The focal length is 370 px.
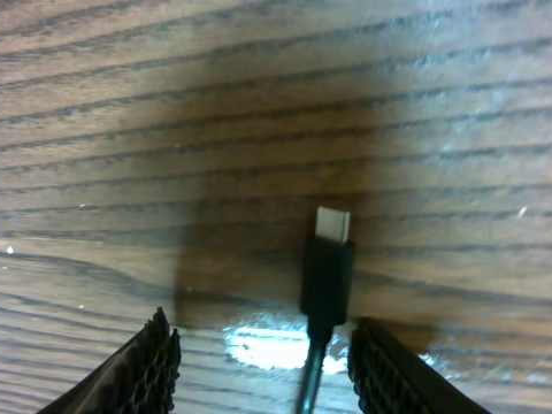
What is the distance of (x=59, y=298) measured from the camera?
10.8 centimetres

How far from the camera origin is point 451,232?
87 mm

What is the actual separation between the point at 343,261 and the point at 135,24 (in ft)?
0.243

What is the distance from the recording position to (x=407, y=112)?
82 mm

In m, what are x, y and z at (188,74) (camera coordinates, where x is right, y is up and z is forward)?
(-0.021, 0.031, 0.087)

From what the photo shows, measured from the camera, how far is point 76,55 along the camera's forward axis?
90mm

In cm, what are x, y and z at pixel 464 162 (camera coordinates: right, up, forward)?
(4.2, 1.0, 8.3)

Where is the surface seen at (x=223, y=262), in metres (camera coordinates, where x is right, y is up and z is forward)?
(-0.014, -0.015, 0.098)

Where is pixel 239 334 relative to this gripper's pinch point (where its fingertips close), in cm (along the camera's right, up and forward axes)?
(-0.9, 0.0, 0.7)

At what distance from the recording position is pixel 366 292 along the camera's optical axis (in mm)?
94

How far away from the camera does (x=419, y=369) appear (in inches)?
2.71

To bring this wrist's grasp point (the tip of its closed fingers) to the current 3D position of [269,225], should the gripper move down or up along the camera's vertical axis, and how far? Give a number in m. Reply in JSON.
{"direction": "up", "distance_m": 0.030}

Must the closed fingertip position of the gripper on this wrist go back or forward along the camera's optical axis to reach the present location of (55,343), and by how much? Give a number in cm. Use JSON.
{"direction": "forward", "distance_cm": 1.7}

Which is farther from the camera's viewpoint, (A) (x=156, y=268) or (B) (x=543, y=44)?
(A) (x=156, y=268)

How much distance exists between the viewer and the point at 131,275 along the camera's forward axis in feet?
0.337

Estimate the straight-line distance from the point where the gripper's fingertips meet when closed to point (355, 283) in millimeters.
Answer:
26

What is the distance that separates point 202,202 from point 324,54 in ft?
0.149

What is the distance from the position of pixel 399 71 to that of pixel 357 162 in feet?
0.071

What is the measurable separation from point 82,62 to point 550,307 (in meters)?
0.127

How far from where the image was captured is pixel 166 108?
0.296 feet

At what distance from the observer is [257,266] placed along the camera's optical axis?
0.096m

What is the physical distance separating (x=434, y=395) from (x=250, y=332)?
2.07 inches

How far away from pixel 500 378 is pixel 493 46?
8.0 cm
